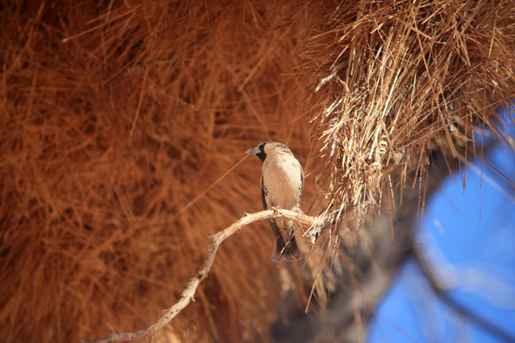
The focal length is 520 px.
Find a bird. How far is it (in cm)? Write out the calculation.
Location: (280, 194)
Edge pixels: (274, 141), (288, 260)
Size in pixels = sqrt((288 - 274)^2 + (260 - 141)^2) = 120 px
Real size ≈ 13.0 cm
Distance from the camera = focal length * real size / size in pixels = 520 * 13.0 / 120 = 56.3 cm
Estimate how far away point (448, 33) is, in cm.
53.0
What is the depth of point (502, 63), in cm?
53.7
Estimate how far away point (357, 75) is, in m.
0.535
